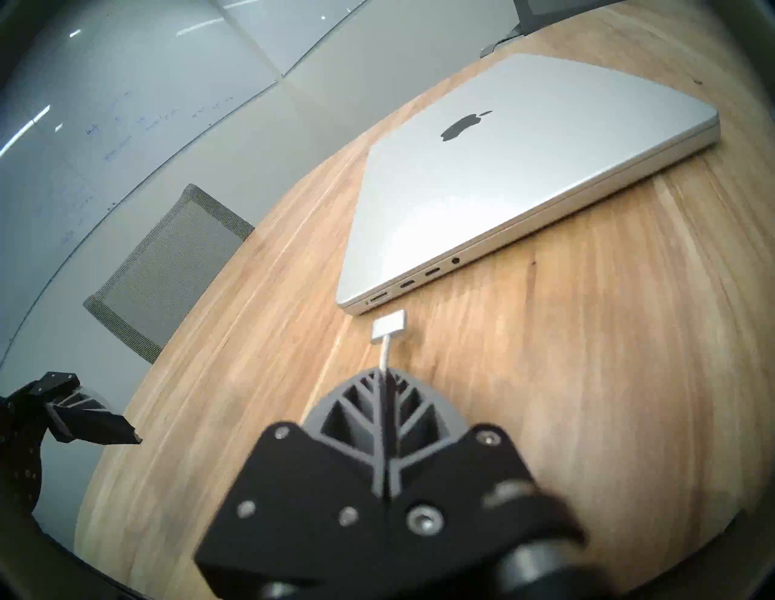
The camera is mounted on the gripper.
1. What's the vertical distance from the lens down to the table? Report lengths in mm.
96
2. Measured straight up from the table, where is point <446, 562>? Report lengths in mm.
44
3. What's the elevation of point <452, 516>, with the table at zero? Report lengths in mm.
40
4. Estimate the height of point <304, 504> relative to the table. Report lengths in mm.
53
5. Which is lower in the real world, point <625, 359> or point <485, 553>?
point <625, 359>
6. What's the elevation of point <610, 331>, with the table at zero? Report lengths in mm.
0
